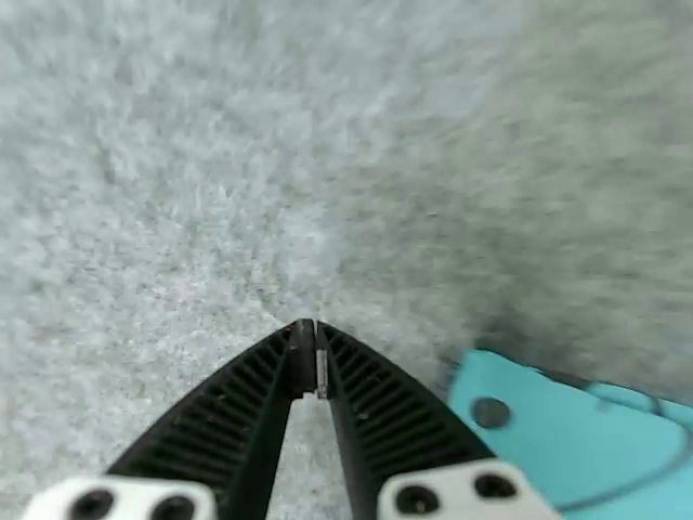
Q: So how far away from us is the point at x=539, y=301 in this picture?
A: roughly 14.2cm
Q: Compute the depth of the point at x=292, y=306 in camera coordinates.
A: roughly 14.0cm
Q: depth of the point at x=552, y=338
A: roughly 14.6cm
